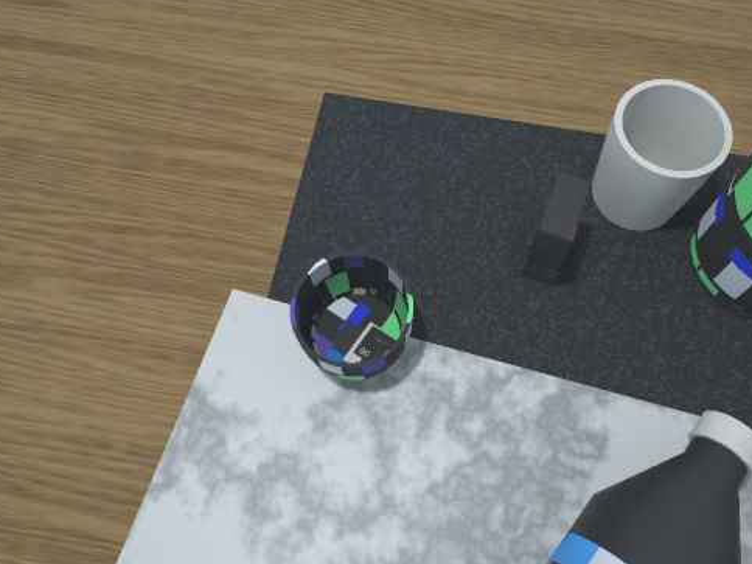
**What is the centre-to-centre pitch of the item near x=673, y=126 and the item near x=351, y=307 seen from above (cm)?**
18.0 cm

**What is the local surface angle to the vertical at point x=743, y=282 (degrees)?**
0 deg

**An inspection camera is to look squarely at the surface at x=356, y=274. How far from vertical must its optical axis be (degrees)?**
84 deg

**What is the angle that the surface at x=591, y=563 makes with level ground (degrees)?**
46 deg

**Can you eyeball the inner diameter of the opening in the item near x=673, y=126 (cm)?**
5.1 cm

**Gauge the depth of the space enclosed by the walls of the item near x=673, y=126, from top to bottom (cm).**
6.4 cm

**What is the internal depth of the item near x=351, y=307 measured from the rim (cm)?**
4.1 cm

